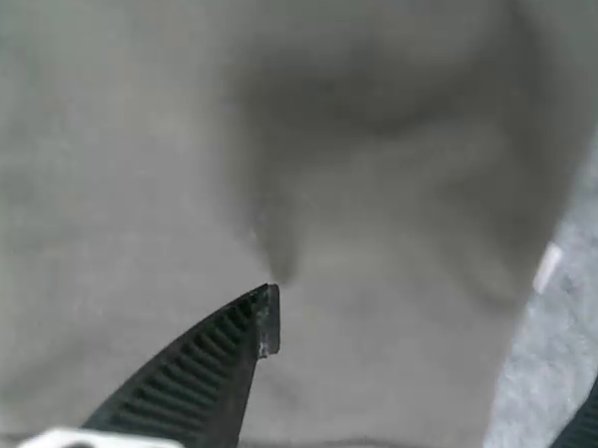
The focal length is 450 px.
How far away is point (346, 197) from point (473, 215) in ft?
0.126

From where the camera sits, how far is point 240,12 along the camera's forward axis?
118 mm

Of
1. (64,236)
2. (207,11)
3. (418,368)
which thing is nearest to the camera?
(207,11)

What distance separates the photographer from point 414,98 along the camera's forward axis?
12.2 cm

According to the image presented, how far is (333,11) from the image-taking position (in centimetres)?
12.0

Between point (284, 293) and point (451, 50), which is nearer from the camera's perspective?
point (451, 50)

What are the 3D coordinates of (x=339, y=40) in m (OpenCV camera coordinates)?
(0.011, -0.048, 0.119)

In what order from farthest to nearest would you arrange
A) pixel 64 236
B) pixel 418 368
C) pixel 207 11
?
pixel 418 368 → pixel 64 236 → pixel 207 11

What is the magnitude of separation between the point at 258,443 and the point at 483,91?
0.142 m

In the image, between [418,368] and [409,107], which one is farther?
[418,368]

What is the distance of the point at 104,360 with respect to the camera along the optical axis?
0.150 meters

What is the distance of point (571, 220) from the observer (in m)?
0.136

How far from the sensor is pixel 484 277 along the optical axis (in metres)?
0.146

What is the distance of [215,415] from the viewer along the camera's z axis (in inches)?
3.36

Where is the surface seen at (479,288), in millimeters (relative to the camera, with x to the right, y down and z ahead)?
(59, 21, 147)

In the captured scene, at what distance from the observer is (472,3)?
118mm

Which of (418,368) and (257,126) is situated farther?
(418,368)

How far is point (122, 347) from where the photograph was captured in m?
0.149

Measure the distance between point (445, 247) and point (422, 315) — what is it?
0.026 meters

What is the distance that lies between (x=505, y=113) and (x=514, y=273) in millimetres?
51

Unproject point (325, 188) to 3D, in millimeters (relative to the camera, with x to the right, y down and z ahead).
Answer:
(8, -11, 133)

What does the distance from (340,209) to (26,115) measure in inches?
3.56

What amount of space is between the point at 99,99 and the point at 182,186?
0.104ft
